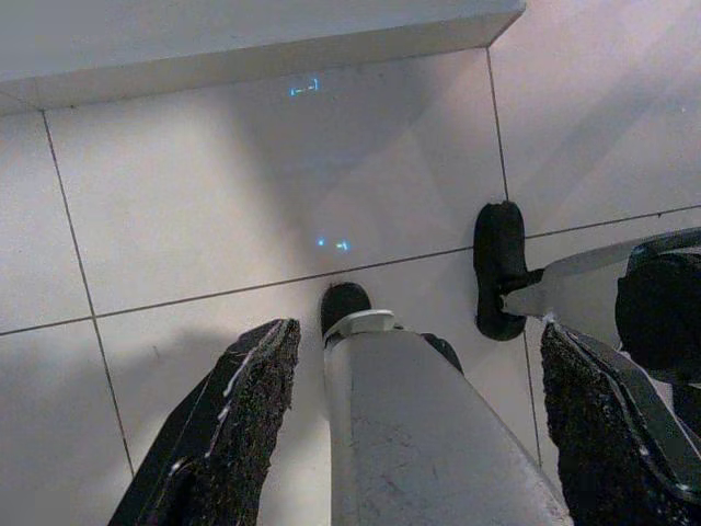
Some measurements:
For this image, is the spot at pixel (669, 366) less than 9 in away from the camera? no
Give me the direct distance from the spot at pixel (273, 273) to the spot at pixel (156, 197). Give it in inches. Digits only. 7
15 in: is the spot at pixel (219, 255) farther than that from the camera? yes
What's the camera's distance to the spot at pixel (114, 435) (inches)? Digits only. 23
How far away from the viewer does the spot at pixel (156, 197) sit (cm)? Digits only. 57
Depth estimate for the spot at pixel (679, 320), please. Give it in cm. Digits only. 27
